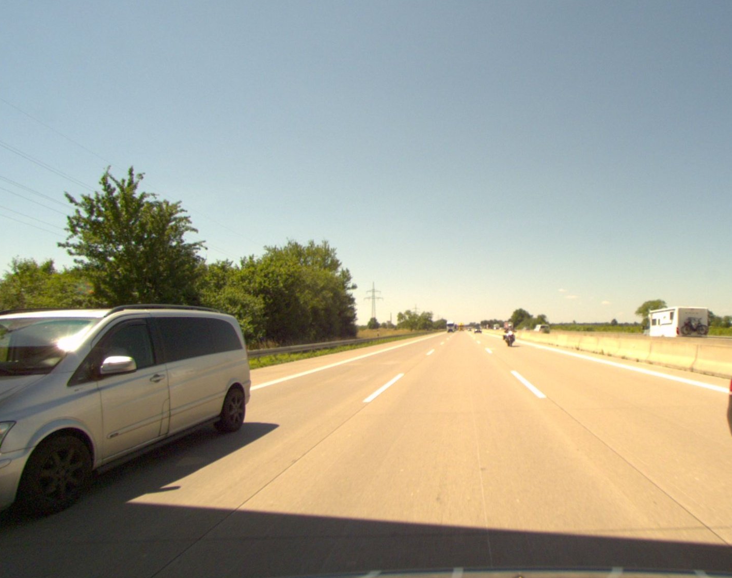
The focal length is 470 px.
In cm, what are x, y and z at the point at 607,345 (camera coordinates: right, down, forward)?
(1174, 267, 2097)

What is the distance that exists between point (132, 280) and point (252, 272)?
9.14 meters

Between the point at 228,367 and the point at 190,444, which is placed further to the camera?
the point at 228,367

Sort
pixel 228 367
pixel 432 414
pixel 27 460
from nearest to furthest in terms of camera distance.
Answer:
pixel 27 460
pixel 228 367
pixel 432 414

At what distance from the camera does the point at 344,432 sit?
25.4ft

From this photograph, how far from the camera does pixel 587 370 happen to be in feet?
48.2

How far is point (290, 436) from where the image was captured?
760 centimetres

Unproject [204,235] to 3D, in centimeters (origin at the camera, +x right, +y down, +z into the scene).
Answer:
(-1043, -346, 3506)

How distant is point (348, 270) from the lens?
6366 centimetres

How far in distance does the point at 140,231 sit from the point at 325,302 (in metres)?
15.8

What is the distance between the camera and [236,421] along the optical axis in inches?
307

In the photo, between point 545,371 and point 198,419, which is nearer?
point 198,419

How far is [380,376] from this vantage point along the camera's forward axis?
53.9 ft

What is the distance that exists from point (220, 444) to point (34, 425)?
319 cm

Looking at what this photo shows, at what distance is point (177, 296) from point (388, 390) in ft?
66.4

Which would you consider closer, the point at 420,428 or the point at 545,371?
the point at 420,428

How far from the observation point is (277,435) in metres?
7.83

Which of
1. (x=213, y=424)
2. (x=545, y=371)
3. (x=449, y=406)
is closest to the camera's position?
(x=213, y=424)

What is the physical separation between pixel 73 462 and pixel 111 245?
95.5ft

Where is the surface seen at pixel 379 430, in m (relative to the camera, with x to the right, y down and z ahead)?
(0.25, 2.32, 7.64)

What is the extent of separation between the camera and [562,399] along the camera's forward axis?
938 centimetres

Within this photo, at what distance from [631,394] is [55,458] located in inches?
390

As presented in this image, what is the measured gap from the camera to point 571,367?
52.2 ft
